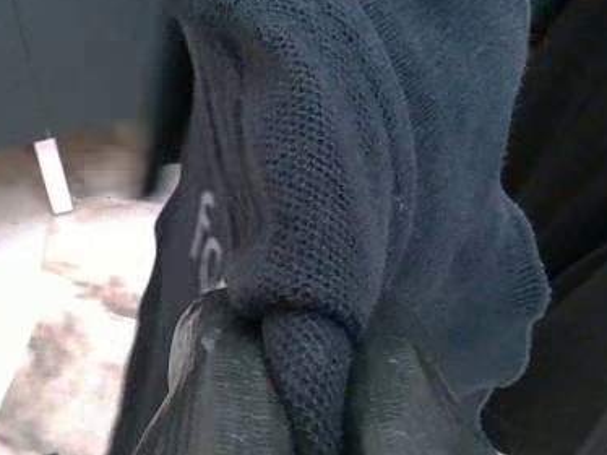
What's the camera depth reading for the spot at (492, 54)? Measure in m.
0.117 m
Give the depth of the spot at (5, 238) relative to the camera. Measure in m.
1.135 m
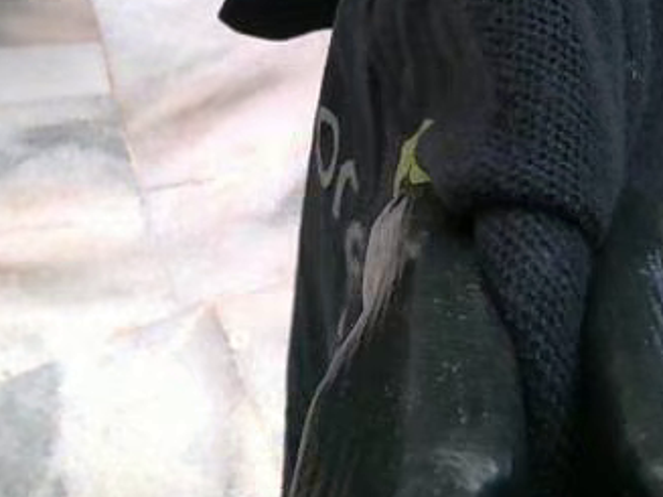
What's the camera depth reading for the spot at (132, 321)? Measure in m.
1.002 m
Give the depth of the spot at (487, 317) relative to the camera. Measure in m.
0.063 m
